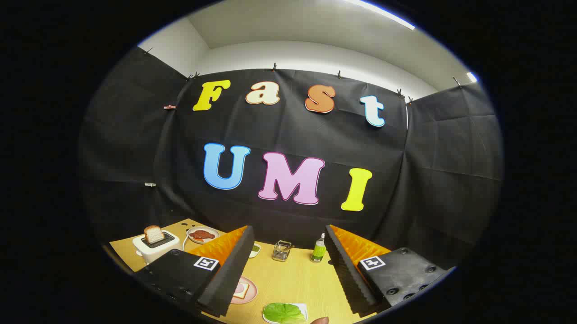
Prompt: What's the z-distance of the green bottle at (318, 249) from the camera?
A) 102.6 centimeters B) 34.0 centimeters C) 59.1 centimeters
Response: C)

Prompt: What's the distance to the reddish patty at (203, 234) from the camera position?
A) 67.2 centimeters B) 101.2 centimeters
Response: A)

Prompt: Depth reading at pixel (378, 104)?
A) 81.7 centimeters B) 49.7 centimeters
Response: A)

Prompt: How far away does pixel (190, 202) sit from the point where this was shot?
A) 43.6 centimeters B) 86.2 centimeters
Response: B)

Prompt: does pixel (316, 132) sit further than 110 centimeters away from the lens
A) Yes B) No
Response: B)

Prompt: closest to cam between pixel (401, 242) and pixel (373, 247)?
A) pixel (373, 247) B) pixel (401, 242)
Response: A)

